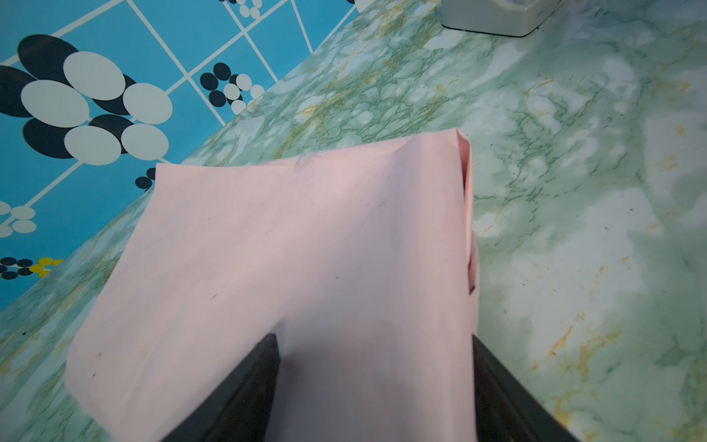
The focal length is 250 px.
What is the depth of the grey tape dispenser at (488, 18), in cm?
26.9
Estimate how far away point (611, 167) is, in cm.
15.8
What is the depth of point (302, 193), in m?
0.133
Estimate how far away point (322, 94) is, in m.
0.339
